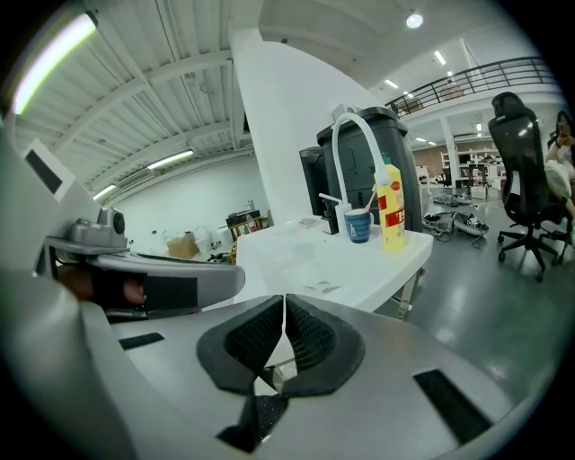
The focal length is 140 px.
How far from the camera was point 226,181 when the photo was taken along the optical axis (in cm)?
385.7

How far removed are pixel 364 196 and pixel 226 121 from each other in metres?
3.191

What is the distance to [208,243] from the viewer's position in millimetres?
3810

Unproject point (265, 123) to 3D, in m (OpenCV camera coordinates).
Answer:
(-0.127, -0.648, 0.715)

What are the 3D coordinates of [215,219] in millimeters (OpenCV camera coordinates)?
(-2198, -259, 3928)

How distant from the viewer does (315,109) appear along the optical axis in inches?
67.31

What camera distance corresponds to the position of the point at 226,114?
2145 mm

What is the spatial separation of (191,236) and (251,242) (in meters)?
4.084

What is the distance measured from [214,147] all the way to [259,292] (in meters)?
4.321

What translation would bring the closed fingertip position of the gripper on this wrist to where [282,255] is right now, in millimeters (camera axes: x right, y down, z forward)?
(-9, 71, 494)

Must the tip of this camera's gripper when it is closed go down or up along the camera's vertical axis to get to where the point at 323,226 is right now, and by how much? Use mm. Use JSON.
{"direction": "up", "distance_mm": 58}

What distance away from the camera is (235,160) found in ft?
12.551

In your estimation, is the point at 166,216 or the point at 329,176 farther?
the point at 166,216

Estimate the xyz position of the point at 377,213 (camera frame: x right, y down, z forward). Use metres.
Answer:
(0.520, -0.083, 0.681)

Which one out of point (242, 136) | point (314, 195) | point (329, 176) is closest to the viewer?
point (329, 176)

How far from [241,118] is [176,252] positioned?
3601mm

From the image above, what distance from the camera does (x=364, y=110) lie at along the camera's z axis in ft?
1.656

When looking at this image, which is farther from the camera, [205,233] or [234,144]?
[205,233]

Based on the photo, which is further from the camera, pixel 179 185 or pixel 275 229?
pixel 179 185

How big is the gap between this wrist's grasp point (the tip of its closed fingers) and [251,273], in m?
0.280

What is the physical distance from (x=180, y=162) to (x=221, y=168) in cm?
136.5

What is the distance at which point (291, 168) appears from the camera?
2.665 feet

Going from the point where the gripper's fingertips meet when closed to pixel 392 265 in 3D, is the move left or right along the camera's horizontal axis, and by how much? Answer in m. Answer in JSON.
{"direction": "right", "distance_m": 0.220}

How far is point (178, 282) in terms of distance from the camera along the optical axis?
6.6cm

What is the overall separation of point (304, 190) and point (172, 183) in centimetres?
460.5

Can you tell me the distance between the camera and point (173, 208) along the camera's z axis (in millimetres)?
3516

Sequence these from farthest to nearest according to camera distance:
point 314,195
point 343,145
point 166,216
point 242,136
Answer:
point 166,216 → point 242,136 → point 314,195 → point 343,145
